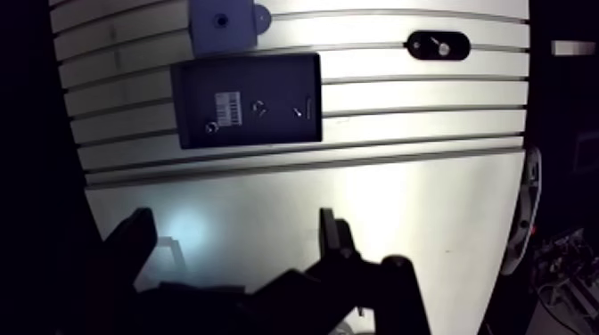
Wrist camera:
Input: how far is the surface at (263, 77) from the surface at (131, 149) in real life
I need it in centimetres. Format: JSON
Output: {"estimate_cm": 24.9}
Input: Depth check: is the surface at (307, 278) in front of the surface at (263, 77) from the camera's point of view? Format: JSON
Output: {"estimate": true}
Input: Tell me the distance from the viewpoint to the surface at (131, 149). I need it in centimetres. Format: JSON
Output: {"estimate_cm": 51.6}
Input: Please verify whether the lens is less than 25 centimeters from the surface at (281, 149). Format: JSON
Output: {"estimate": false}
